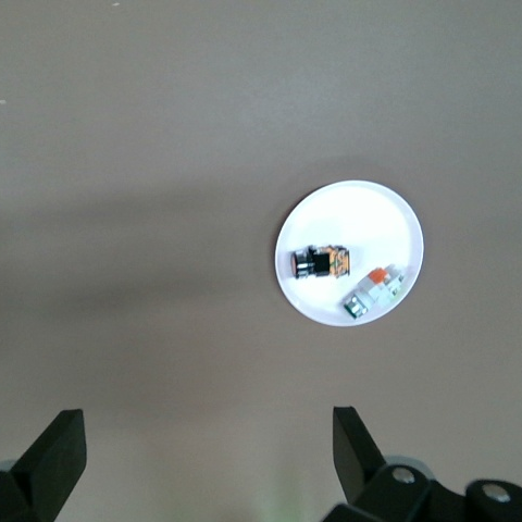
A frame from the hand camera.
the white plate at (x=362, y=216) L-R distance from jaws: 17 centimetres to the right.
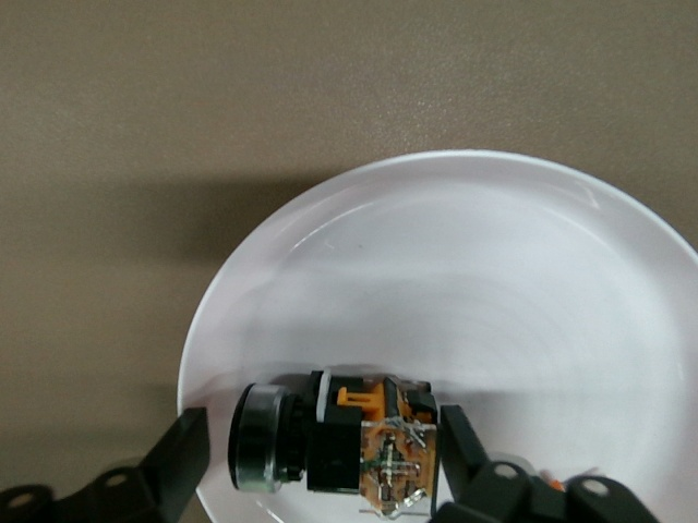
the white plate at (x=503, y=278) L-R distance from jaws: 6 centimetres to the right.
